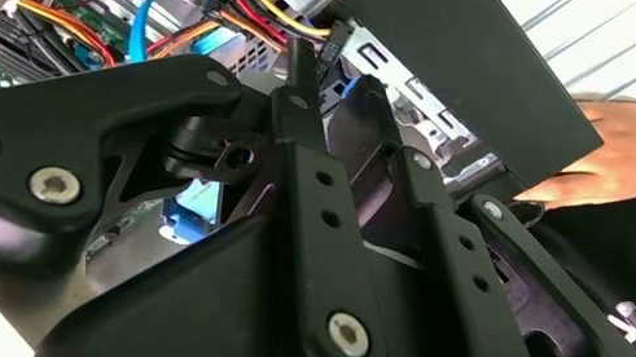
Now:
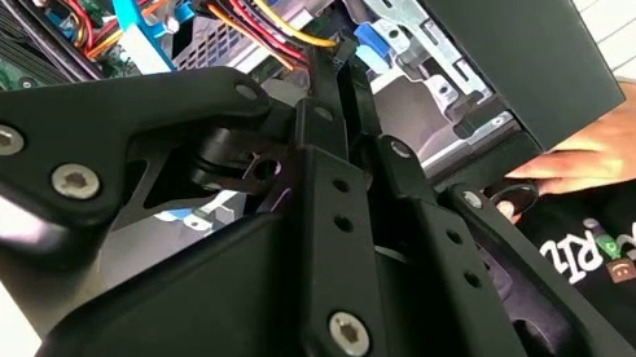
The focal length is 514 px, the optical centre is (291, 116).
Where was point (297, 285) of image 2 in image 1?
on the gripper
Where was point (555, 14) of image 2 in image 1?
[529, 74]
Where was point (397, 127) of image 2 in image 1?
hidden
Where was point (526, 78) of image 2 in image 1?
[506, 127]
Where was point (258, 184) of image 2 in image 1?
moved
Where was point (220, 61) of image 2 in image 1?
hidden
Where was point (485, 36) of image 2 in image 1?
[465, 93]
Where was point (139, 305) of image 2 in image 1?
on the gripper
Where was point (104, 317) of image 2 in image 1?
on the gripper
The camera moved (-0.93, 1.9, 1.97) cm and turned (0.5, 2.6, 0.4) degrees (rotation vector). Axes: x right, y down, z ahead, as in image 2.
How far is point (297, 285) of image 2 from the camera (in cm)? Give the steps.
Match in image 1: it moves with the camera, so can't triangulate
Depth ≈ 7.0 cm
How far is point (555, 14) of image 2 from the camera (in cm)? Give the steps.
Match in image 1: (529, 74)
Lens distortion: small
Without the rotation = (529, 74) rotated by (-0.5, -2.6, -0.4) degrees = (501, 78)
Shift in y = 78 - 14 = 64 px
Pixels from centre = 78 - 116 = -38 px
Depth = (focal length · move down - pixels from centre · move ahead) / shift = (514 · 1.9 - (-38) · 1.97) / 64 = (976.6 - (-74.86)) / 64 = 1051.46 / 64 = 16.4 cm
